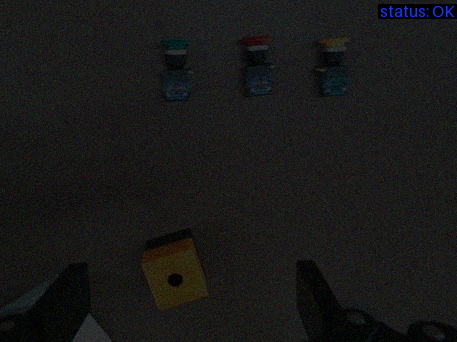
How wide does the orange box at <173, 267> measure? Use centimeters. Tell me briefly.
Just about 7.6cm.

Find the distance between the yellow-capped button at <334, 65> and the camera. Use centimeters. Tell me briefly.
I'd estimate 47.7cm.

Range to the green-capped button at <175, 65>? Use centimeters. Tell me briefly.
Roughly 45.8cm.

